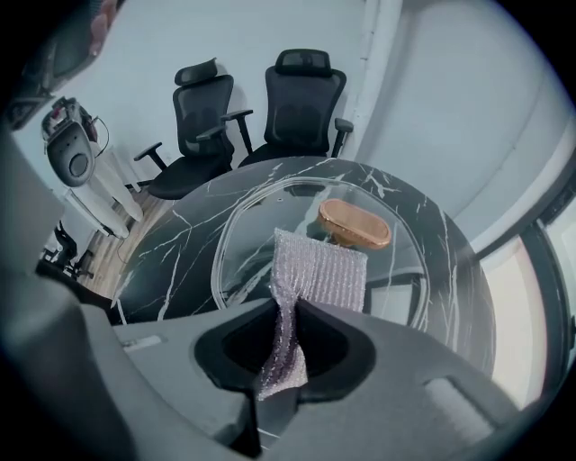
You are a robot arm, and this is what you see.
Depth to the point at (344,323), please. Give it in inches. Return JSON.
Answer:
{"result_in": 2.4}
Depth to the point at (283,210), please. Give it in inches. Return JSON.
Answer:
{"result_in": 8.6}
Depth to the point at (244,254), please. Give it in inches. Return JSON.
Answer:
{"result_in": 6.7}
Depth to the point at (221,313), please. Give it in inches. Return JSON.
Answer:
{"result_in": 2.7}
